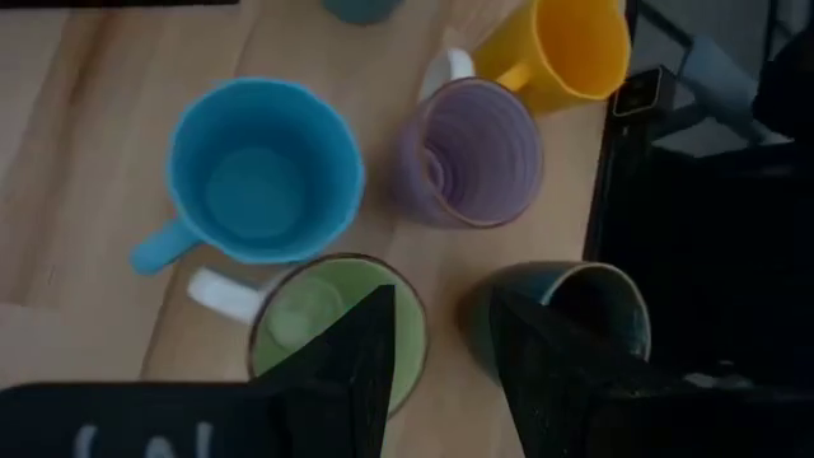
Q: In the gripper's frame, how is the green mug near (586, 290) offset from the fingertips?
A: 0.118 m right, then 0.086 m down, then 0.170 m forward
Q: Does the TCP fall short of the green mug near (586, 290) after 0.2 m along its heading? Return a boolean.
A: false
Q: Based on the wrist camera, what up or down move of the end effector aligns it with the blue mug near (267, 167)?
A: 0.003 m up
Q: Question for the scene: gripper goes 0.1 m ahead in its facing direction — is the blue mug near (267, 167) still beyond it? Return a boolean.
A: true
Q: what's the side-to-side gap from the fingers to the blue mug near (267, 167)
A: 0.105 m left
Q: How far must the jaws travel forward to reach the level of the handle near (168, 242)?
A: approx. 0.069 m
